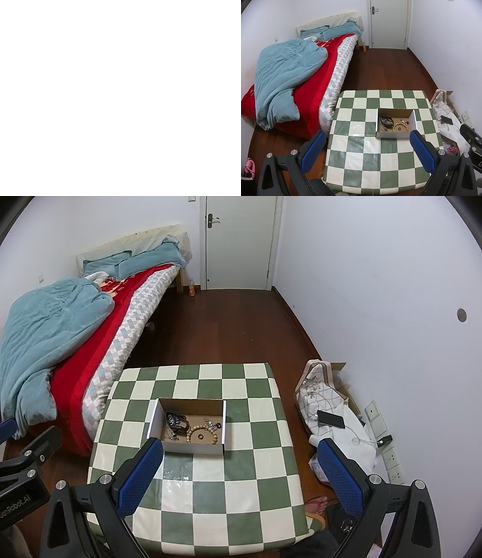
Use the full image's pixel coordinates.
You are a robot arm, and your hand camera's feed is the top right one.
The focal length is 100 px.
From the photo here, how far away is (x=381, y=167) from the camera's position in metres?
0.337

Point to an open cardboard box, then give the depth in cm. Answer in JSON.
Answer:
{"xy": [413, 121], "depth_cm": 40.4}

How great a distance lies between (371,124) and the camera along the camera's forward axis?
48.1 centimetres

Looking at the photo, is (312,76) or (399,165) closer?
(399,165)

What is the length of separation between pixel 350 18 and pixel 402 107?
2041 mm

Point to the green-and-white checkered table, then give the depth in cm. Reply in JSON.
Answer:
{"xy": [366, 154], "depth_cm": 38.5}

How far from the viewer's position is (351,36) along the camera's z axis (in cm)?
146.5

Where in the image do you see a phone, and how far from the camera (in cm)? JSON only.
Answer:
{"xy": [447, 119], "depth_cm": 65.7}

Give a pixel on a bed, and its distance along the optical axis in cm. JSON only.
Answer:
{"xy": [303, 80], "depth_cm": 64.5}

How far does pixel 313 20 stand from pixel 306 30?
28.7cm

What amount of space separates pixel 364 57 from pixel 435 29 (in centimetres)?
138.6

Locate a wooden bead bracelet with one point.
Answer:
(399, 127)

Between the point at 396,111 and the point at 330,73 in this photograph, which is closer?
the point at 396,111

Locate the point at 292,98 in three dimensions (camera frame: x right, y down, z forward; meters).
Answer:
(-0.399, 0.002, 0.493)

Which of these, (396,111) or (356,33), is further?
(356,33)

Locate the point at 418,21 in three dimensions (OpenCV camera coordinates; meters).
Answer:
(1.016, -1.426, 1.252)

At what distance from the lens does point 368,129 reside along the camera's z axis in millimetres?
463

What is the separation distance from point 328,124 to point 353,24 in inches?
75.22

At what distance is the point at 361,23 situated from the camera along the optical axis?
172.3 centimetres

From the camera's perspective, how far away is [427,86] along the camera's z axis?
4.126ft

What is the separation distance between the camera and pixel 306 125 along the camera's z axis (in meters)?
0.556

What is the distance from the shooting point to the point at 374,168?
0.339 meters

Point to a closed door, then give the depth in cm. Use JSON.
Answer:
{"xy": [388, 17], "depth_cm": 158.5}
